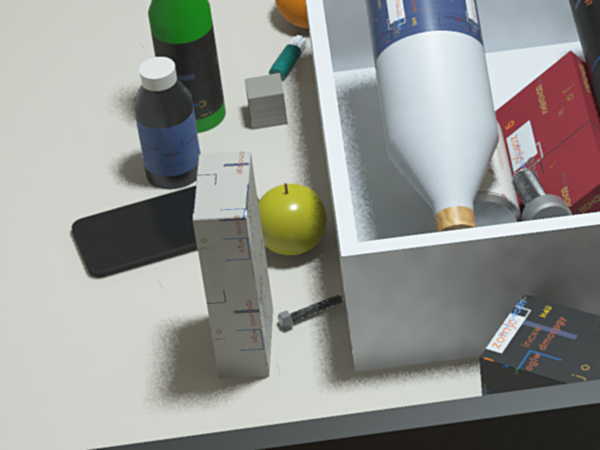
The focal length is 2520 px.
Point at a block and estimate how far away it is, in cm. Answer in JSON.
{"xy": [266, 101], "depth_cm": 218.7}
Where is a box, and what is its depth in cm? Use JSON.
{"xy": [233, 263], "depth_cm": 188.9}
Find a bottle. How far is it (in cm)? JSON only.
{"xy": [166, 126], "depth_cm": 210.9}
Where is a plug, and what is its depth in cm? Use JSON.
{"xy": [288, 57], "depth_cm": 225.9}
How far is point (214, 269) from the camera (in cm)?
189.3
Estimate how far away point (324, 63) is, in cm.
206.7
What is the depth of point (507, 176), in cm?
200.5
